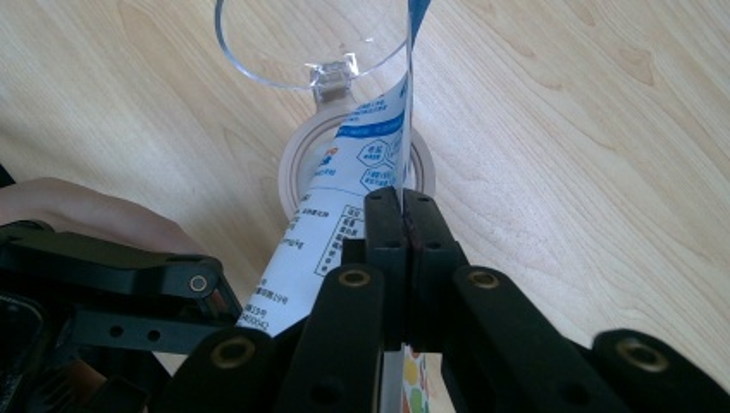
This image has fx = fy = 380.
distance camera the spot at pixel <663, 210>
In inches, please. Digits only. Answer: 11.4
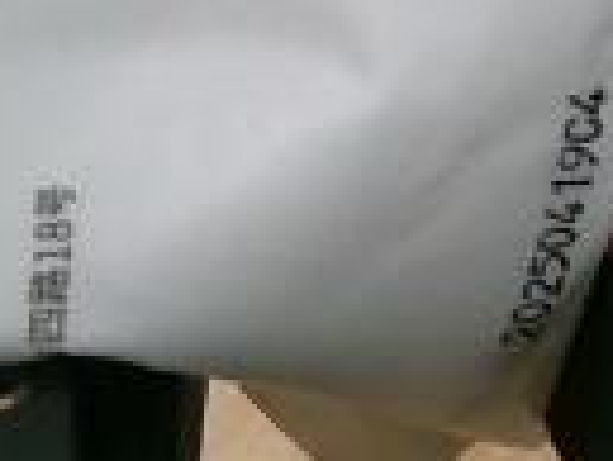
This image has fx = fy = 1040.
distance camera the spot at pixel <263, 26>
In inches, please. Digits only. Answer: 2.6
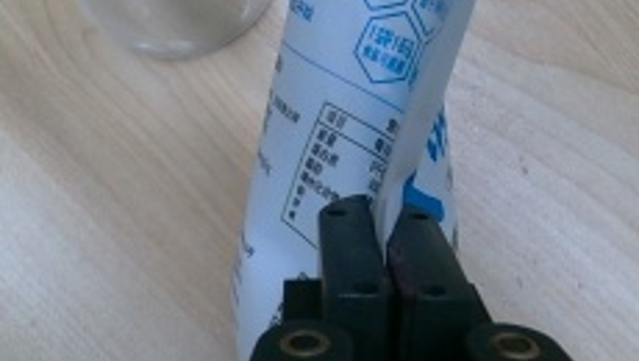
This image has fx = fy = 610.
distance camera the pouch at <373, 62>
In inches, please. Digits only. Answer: 4.2
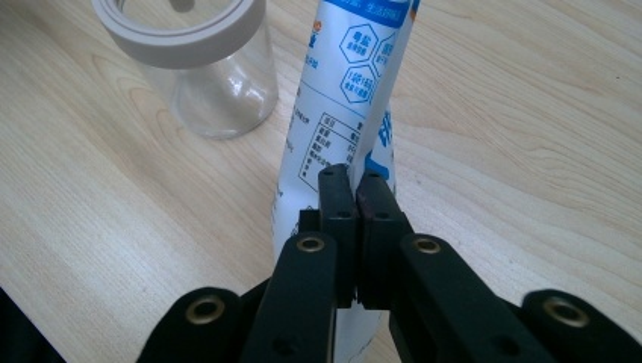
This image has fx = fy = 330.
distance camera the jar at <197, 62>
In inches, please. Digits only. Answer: 6.0
